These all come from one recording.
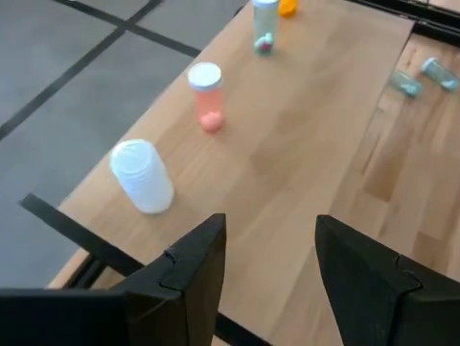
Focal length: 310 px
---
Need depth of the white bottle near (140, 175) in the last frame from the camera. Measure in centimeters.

20.4 centimeters

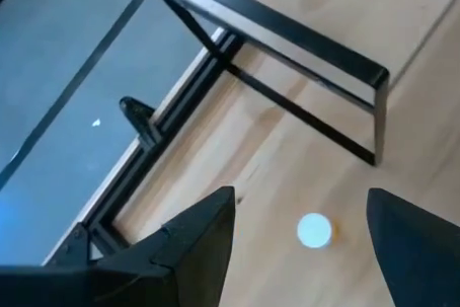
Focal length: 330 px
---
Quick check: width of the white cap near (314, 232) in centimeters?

2.9 centimeters

